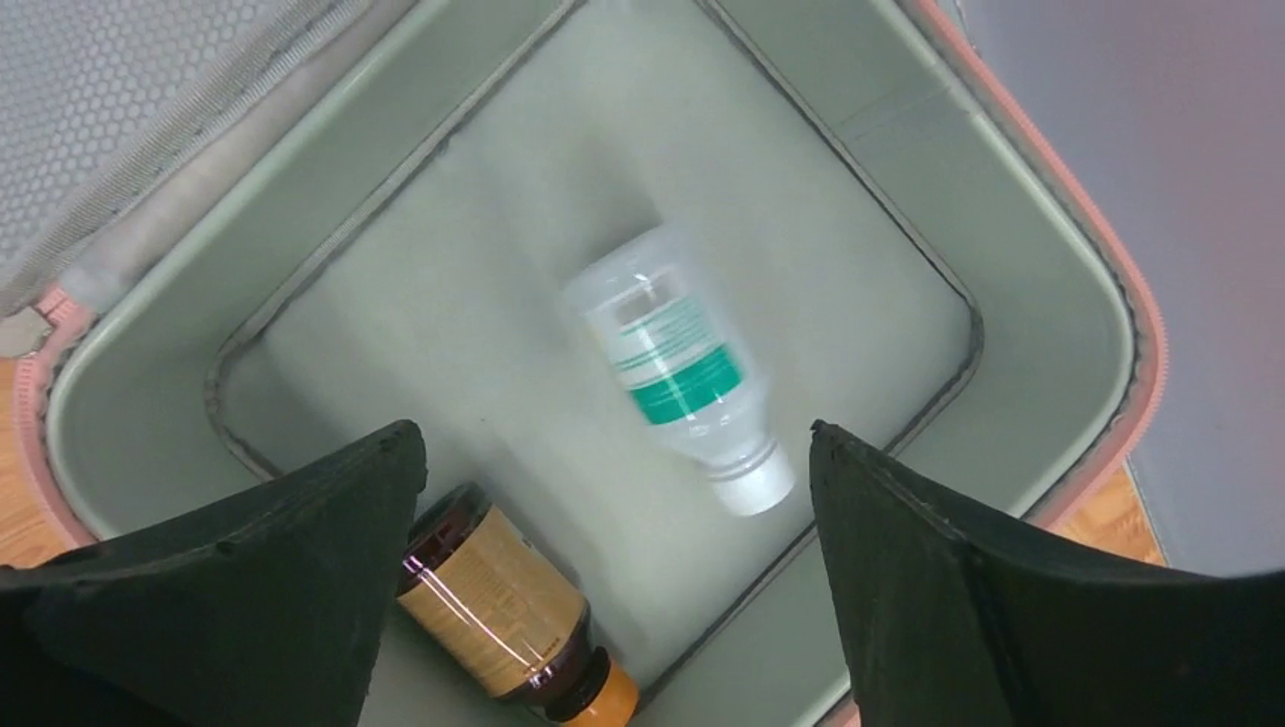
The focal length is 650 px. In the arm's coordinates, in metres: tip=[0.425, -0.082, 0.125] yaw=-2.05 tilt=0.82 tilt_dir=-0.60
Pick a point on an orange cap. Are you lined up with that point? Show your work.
Orange cap: pixel (617, 689)
Spot straight below the gripper: (591, 390)
Error right in the image ≈ 0.007 m
Error up in the image ≈ -0.107 m
Image right, in the arm's axes = (cos(yaw), sin(yaw)) = (cos(-2.05), sin(-2.05)) = (-0.461, -0.887)
Image up, in the arm's axes = (-sin(yaw), cos(yaw)) = (0.887, -0.461)
Move = error right × image right + error up × image up = 0.007 × (-0.461, -0.887) + (-0.107) × (0.887, -0.461) = (-0.098, 0.043) m
Goal = tip + move = (0.425, -0.082) + (-0.098, 0.043) = (0.327, -0.039) m
Length of the move = √((-0.098)² + 0.043²) = 0.107 m
Lined up (within 0.02 m)? 0.107 ≥ 0.02, so no
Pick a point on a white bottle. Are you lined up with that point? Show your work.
White bottle: pixel (688, 374)
Spot straight below the gripper: (591, 390)
Error right in the image ≈ 0.029 m
Error up in the image ≈ 0.009 m
Image right, in the arm's axes = (cos(yaw), sin(yaw)) = (cos(-2.05), sin(-2.05)) = (-0.461, -0.887)
Image up, in the arm's axes = (-sin(yaw), cos(yaw)) = (0.887, -0.461)
Move = error right × image right + error up × image up = 0.029 × (-0.461, -0.887) + 0.009 × (0.887, -0.461) = (-0.005, -0.030) m
Goal = tip + move = (0.425, -0.082) + (-0.005, -0.030) = (0.420, -0.112) m
Length of the move = √((-0.005)² + (-0.030)²) = 0.030 m
Lined up (within 0.02 m)? 0.030 ≥ 0.02, so no
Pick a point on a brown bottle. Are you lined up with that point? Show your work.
Brown bottle: pixel (484, 591)
Spot straight below the gripper: (591, 390)
Error right in the image ≈ -0.038 m
Error up in the image ≈ -0.060 m
Image right, in the arm's axes = (cos(yaw), sin(yaw)) = (cos(-2.05), sin(-2.05)) = (-0.461, -0.887)
Image up, in the arm's axes = (-sin(yaw), cos(yaw)) = (0.887, -0.461)
Move = error right × image right + error up × image up = -0.038 × (-0.461, -0.887) + (-0.060) × (0.887, -0.461) = (-0.036, 0.061) m
Goal = tip + move = (0.425, -0.082) + (-0.036, 0.061) = (0.389, -0.021) m
Length of the move = √((-0.036)² + 0.061²) = 0.071 m
Lined up (within 0.02 m)? 0.071 ≥ 0.02, so no
